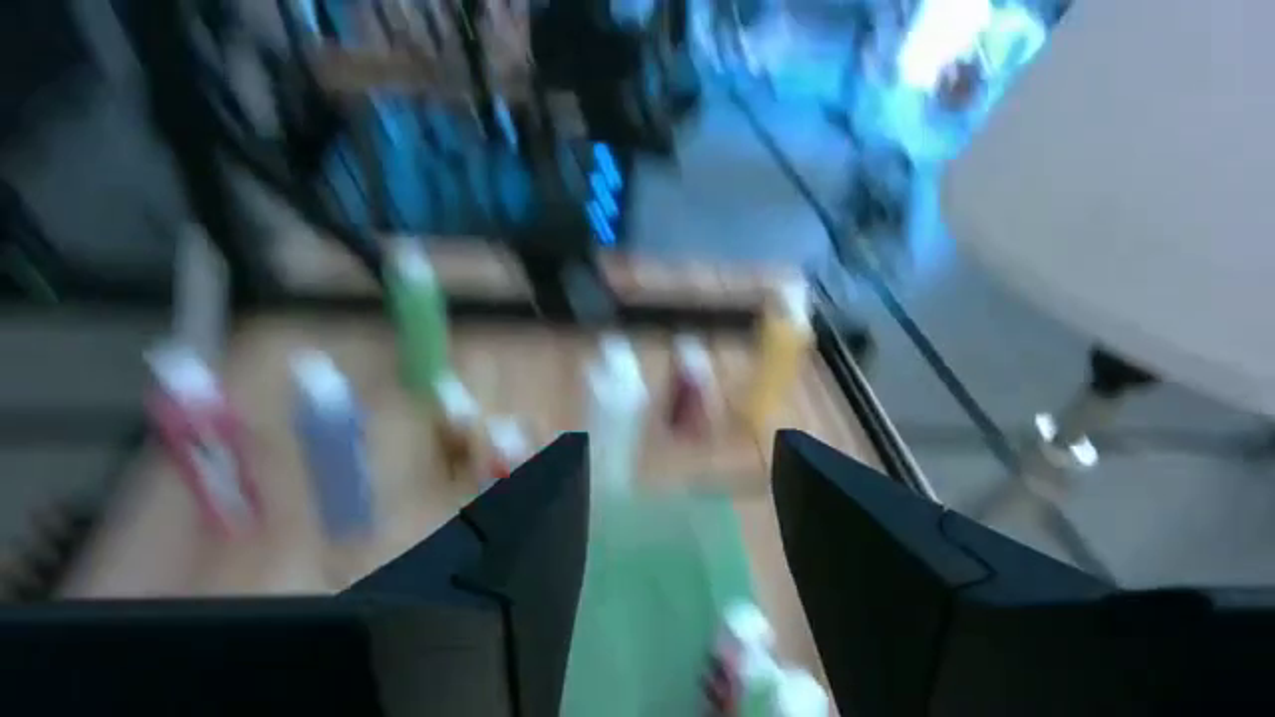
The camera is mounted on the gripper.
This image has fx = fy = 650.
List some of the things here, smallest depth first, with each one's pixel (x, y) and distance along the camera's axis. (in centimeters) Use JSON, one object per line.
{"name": "red and white bottle", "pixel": [742, 678], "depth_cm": 40.3}
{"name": "pink bottle", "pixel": [188, 409], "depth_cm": 45.6}
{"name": "blue-purple bottle", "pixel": [329, 429], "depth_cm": 46.7}
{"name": "red and white bottle", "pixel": [507, 439], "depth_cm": 53.1}
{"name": "white bottle", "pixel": [616, 391], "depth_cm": 53.9}
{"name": "brown bottle", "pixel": [457, 419], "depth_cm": 56.1}
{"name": "green mat", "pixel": [660, 578], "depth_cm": 56.1}
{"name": "green bottle", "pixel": [417, 301], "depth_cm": 61.6}
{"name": "yellow bottle", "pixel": [785, 337], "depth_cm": 65.3}
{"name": "red and white bottle", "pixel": [692, 369], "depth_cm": 66.2}

